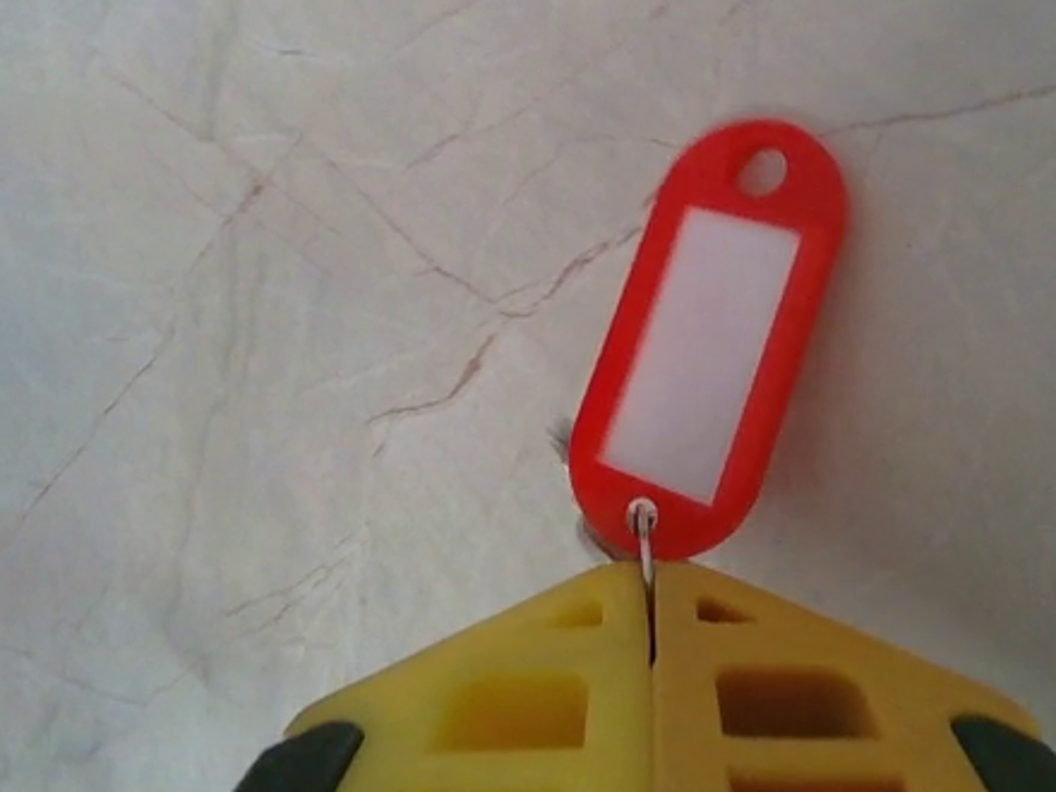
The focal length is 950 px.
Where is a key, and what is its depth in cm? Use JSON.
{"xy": [709, 332], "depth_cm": 10.2}
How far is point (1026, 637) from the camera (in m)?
0.094
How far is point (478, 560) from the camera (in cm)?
13.3
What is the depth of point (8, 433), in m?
0.207
